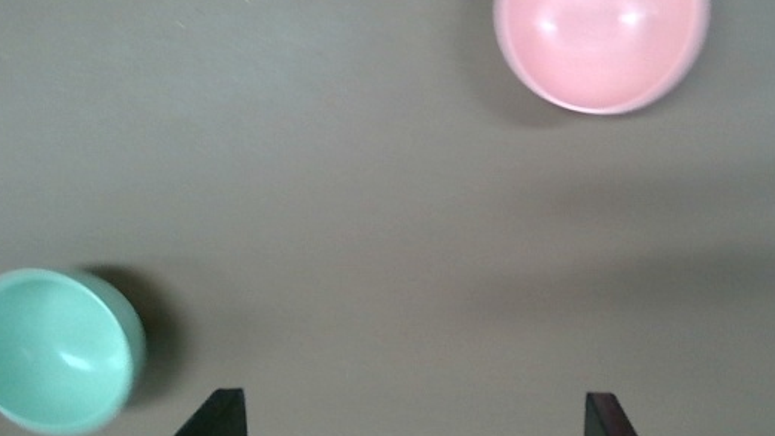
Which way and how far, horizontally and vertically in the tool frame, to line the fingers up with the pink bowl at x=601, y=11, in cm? It's 11.8 cm right and 16.4 cm up in the gripper's frame.
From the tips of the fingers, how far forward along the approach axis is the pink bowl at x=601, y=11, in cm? About 27.8 cm along the axis.
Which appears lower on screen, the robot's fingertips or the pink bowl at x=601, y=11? In the camera image, the robot's fingertips appear lower than the pink bowl at x=601, y=11.
